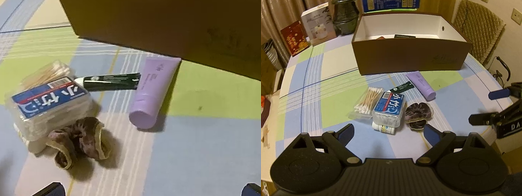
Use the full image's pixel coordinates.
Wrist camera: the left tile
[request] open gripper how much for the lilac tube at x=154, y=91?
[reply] 3.2cm.
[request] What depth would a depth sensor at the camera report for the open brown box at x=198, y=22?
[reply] 27.1cm.
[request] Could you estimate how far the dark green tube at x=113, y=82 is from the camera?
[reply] 32.0cm.
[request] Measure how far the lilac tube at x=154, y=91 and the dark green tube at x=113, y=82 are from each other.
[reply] 6.3cm.
